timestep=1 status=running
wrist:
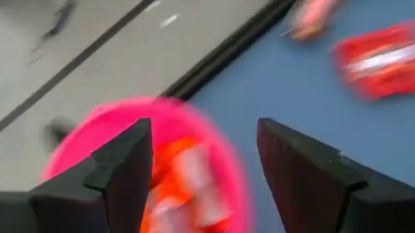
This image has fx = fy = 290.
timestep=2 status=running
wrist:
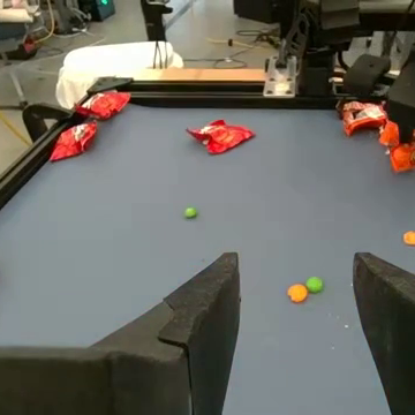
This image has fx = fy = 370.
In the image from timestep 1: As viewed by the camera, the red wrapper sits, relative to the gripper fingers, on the right.
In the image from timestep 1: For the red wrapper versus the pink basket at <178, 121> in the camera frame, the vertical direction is up.
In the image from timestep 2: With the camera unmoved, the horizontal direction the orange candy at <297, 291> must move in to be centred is left.
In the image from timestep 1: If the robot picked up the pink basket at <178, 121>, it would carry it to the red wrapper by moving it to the right in the frame.
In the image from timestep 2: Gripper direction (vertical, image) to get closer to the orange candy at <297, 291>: down.
